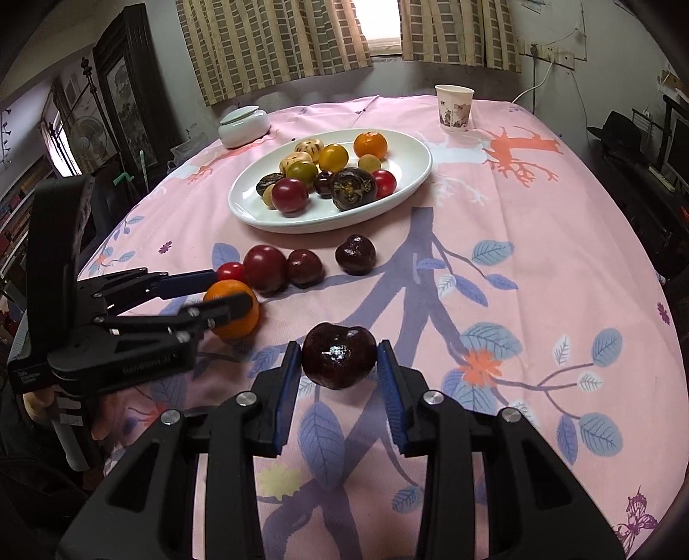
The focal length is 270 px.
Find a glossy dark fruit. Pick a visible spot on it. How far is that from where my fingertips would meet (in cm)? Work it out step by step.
Where the fingertips would meet: pixel (343, 354), depth ≈ 12.9 cm
Glossy dark fruit: pixel (338, 362), depth ≈ 10.7 cm
Forward = object depth - fingertip depth = 10.7 - 12.9 = -2.2 cm
Right of the fingertips ≈ -0.2 cm
Down from the fingertips ≈ -0.3 cm
Distance = sqrt(forward^2 + right^2 + down^2) = sqrt((-2.2)^2 + (-0.2)^2 + (-0.3)^2) = 2.2 cm
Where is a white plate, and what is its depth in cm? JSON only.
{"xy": [405, 163], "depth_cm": 30.9}
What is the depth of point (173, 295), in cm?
17.9
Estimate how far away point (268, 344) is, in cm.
18.7
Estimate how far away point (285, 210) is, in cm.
27.3
